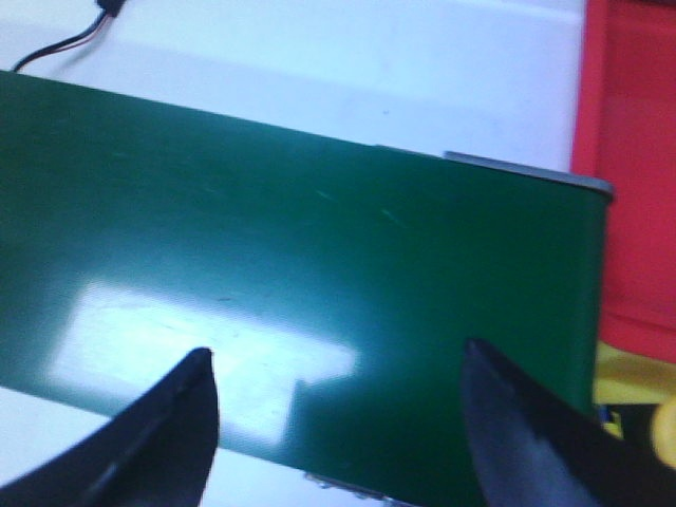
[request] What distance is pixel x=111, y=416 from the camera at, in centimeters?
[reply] 22.1
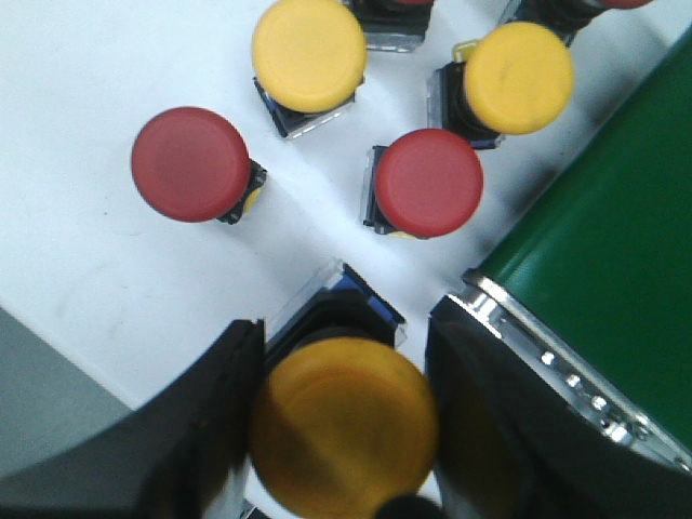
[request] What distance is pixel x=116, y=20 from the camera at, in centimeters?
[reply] 24.4
